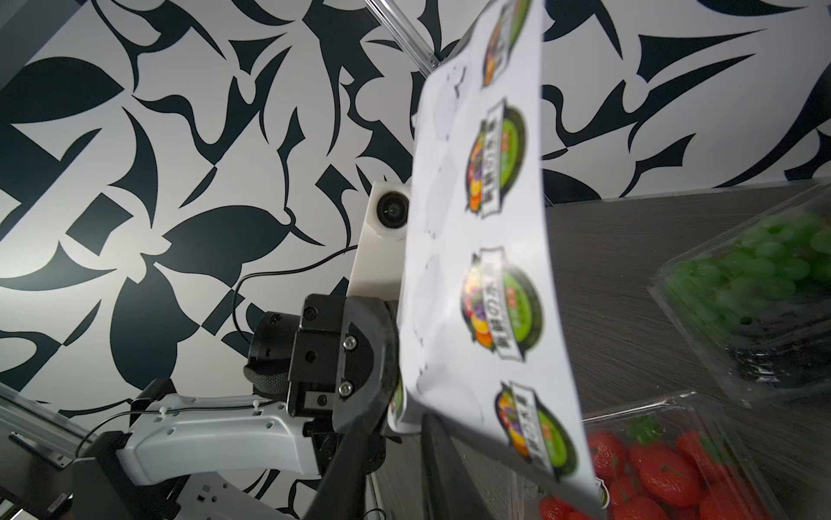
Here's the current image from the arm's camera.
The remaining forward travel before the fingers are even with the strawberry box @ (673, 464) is 9 cm.
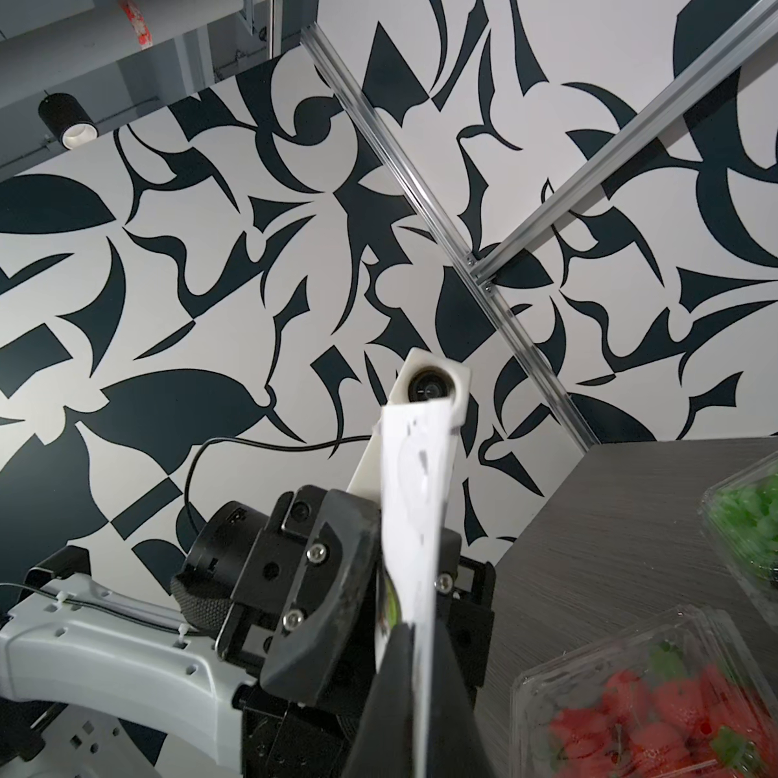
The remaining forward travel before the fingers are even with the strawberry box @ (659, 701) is 14 cm.
